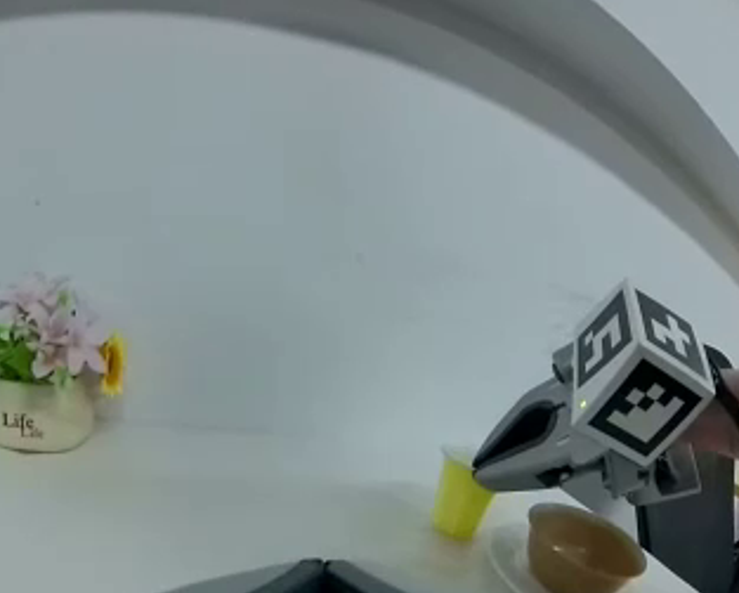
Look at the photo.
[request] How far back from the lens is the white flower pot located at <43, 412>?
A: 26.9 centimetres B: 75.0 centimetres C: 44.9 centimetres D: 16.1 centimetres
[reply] A
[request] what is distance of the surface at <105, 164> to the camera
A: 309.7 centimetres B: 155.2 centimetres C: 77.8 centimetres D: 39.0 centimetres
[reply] D
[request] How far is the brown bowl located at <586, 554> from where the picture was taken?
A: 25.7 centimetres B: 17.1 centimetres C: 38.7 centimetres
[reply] A
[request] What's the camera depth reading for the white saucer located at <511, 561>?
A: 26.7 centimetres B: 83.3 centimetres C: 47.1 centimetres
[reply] A
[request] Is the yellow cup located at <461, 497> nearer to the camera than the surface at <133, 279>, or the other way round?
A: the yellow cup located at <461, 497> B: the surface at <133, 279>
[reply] A
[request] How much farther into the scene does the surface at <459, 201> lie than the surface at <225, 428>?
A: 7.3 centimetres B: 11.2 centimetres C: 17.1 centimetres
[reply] B
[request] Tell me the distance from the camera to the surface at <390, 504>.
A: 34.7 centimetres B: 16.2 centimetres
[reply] A
